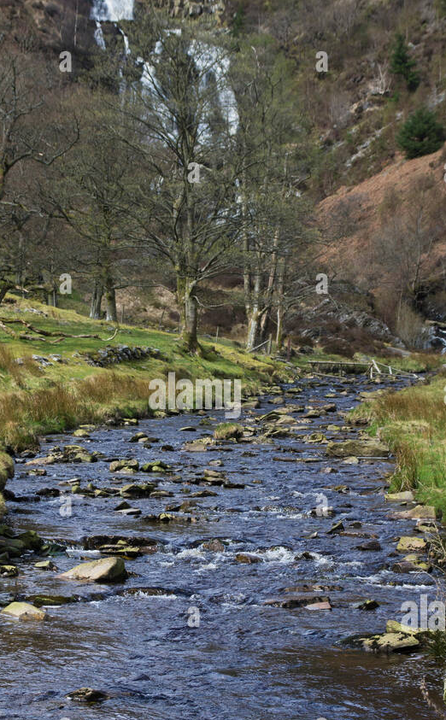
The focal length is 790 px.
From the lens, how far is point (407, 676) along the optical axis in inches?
247

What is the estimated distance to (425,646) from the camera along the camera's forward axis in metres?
6.84

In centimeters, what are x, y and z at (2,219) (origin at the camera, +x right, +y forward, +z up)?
(-1080, 3904, 680)

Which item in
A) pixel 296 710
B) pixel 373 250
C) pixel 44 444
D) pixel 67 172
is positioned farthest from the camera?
pixel 373 250

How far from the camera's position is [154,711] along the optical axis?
18.4ft

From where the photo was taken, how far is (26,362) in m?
24.4

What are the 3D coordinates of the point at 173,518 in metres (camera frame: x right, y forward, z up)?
(-0.72, 11.47, -2.34)

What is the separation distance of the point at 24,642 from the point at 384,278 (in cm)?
6109

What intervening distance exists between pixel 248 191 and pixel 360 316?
85.8ft

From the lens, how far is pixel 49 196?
38.8 metres

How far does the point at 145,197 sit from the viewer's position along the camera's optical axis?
115 feet

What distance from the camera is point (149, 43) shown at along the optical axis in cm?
3375

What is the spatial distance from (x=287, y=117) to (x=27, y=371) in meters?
25.9

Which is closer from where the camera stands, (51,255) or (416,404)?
(416,404)

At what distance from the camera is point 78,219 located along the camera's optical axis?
4117cm

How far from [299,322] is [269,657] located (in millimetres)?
51958

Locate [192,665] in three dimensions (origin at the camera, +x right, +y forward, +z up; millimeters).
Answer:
(-255, 6495, -2596)

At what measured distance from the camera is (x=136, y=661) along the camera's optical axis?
6526mm

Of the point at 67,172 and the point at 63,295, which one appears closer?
the point at 67,172

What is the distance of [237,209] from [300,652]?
30.4 m

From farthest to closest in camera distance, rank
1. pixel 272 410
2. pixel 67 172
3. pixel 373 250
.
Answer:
1. pixel 373 250
2. pixel 67 172
3. pixel 272 410

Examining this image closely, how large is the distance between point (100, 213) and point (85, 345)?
1239 cm
